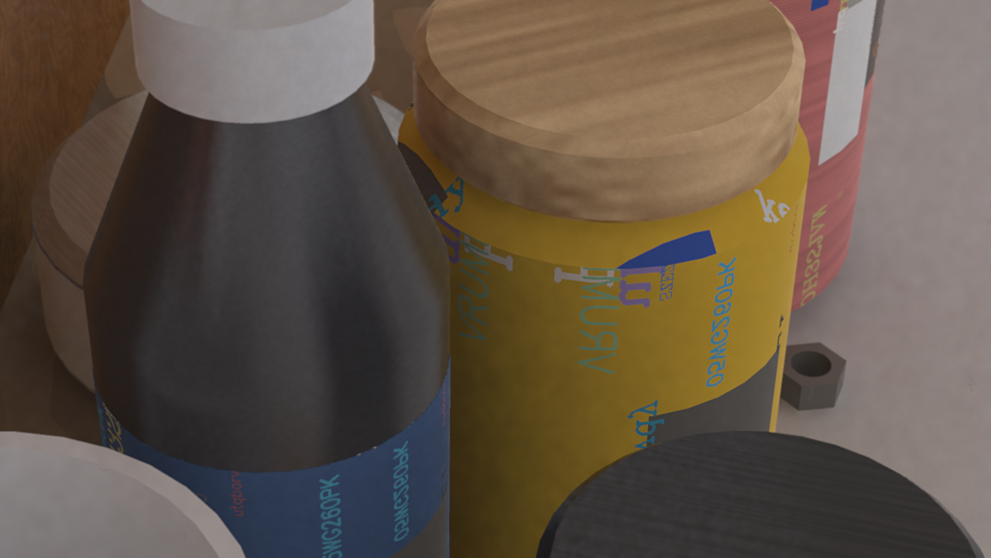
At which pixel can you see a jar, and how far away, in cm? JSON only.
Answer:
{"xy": [604, 235], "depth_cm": 32.3}

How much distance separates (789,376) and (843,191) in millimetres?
40

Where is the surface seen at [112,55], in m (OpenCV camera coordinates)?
(-0.094, -0.055, 0.535)

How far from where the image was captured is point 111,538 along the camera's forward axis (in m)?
0.284

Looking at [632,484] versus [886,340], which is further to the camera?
[886,340]

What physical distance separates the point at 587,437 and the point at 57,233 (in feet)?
0.426

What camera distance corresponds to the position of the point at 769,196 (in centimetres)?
33.3

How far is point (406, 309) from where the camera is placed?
0.283 meters

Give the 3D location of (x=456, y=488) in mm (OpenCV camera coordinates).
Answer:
(-7, 35, 362)

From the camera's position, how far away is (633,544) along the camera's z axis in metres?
0.264

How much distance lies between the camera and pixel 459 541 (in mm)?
368

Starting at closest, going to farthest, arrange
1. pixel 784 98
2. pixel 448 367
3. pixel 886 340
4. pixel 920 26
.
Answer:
pixel 448 367
pixel 784 98
pixel 886 340
pixel 920 26

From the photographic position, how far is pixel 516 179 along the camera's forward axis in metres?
0.320

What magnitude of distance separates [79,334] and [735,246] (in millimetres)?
151

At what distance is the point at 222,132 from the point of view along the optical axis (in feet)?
0.876

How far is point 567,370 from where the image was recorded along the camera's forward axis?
1.099ft

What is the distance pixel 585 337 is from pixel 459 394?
0.094 ft
